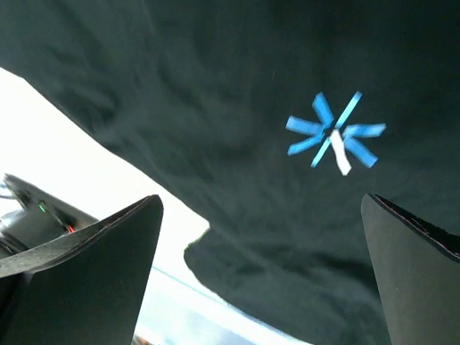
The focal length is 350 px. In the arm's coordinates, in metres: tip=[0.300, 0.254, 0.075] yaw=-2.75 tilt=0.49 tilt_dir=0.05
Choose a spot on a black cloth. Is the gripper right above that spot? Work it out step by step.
Black cloth: at (183, 52)
Where the gripper would land: (309, 131)
Offset right in the picture ≈ -0.076 m
Offset up in the picture ≈ 0.030 m
Picture right, in the arm's axes = (cos(yaw), sin(yaw)) = (cos(-2.75), sin(-2.75)) = (-0.924, -0.382)
Picture up, in the arm's axes = (-sin(yaw), cos(yaw)) = (0.382, -0.924)
Move = offset right × picture right + offset up × picture up = -0.076 × (-0.924, -0.382) + 0.030 × (0.382, -0.924) = (0.082, 0.001) m
New position = tip + move = (0.300, 0.254) + (0.082, 0.001) = (0.382, 0.255) m
Distance to move = √(0.082² + 0.001²) = 0.082 m
Lined up (within 0.02 m)? 0.082 ≥ 0.02, so no
